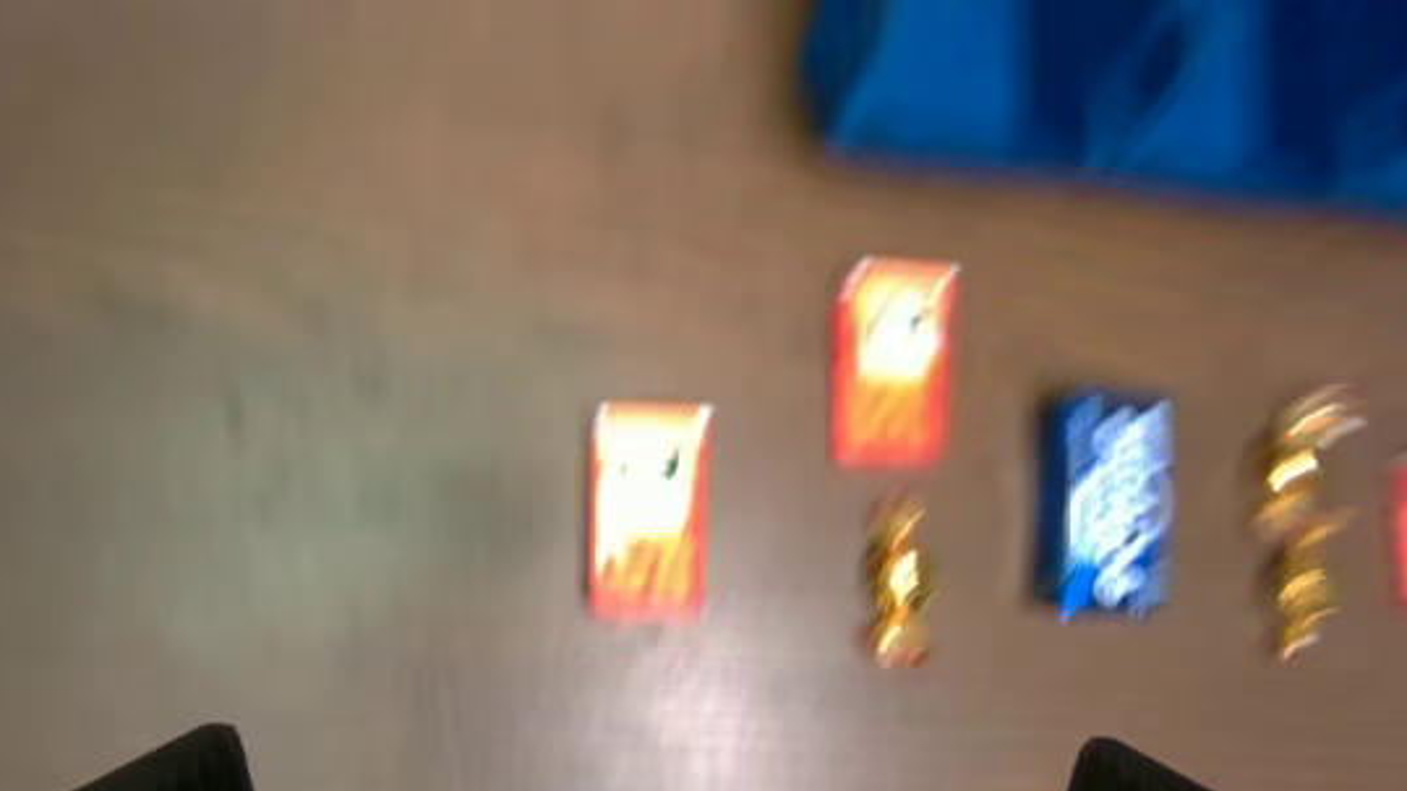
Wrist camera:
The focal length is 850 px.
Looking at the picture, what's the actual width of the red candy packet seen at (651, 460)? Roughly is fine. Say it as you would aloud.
four centimetres

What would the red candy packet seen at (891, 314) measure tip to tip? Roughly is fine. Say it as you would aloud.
eight centimetres

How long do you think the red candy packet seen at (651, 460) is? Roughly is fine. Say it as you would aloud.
seven centimetres

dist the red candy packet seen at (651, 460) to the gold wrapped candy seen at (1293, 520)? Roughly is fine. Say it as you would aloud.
twenty-six centimetres

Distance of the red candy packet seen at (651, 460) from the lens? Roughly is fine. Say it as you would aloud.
twenty-nine centimetres

